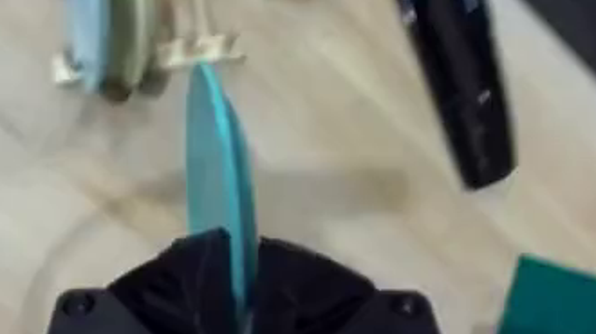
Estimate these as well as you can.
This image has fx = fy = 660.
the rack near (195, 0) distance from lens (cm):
45.7
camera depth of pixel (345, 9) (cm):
48.5
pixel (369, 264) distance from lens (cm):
48.6
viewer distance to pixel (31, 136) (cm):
43.1
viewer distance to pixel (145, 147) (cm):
44.9
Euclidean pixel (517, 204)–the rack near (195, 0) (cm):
28.1
